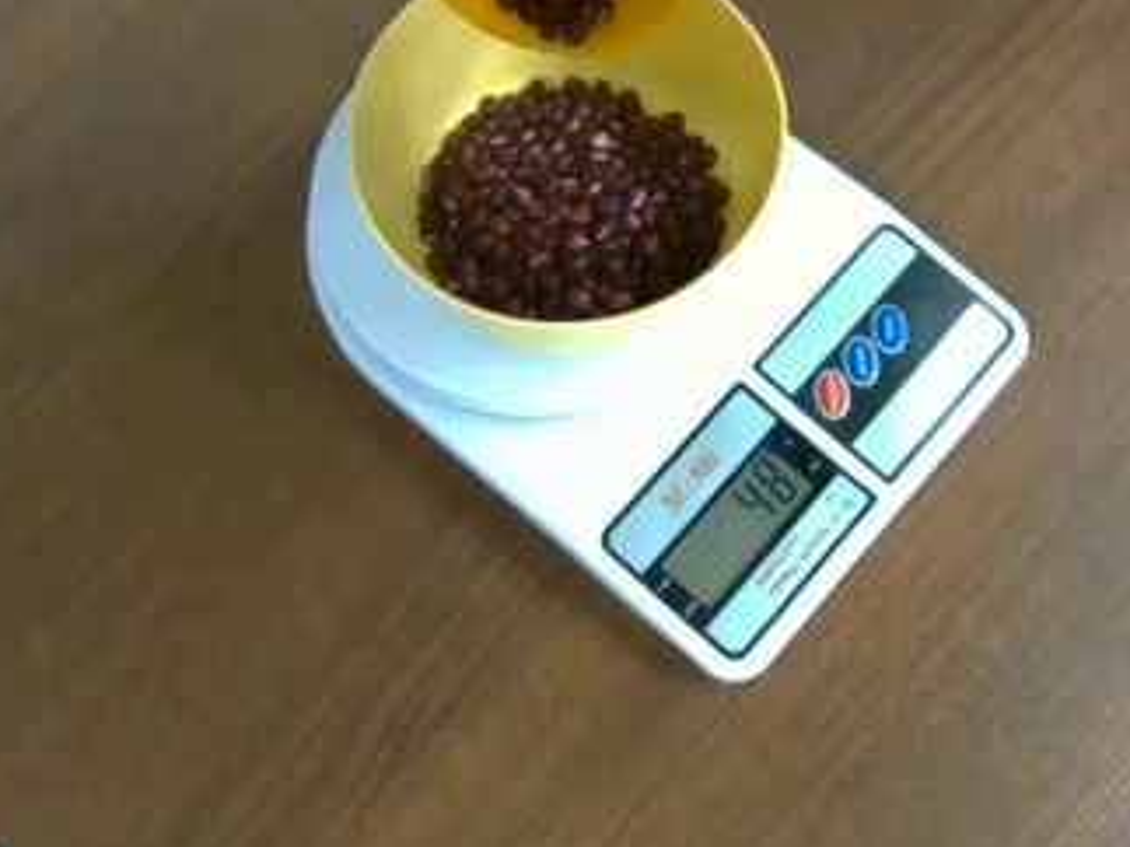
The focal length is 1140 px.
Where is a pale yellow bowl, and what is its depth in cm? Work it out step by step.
Position in the image: (701, 71)
Opposite edges: (355, 177), (778, 161)
Span in pixels = √((778 - 355)² + (177 - 161)²) = 423 px
Actual span ≈ 11.9 cm
Depth = focal length × actual span / span in pixels = 1140 × 11.9 / 423 = 32.1 cm
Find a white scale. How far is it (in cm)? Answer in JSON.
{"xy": [718, 453], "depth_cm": 34.8}
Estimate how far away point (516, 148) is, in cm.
34.6
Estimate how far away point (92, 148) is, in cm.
41.2
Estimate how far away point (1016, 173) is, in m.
0.392
